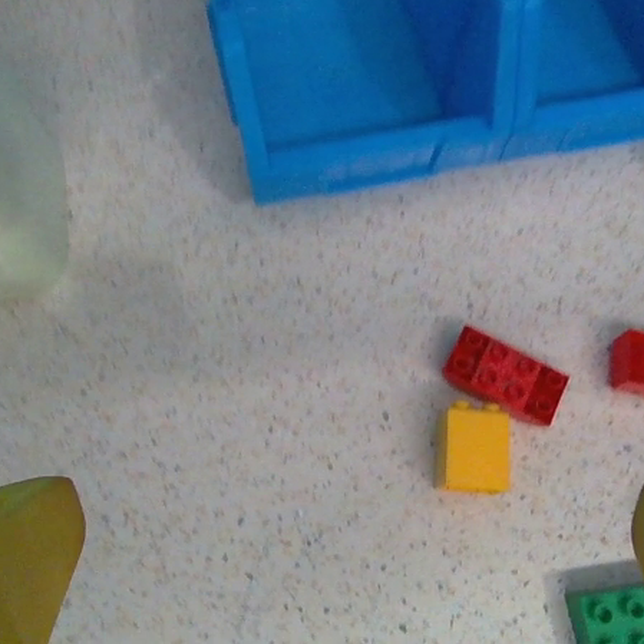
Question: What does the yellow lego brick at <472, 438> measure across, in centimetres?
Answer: Roughly 3.6 centimetres

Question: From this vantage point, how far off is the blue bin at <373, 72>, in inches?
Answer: Roughly 15.6 inches

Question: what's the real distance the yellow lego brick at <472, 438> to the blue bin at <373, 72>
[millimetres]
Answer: Roughly 264 millimetres

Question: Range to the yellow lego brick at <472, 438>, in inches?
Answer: Roughly 11.1 inches

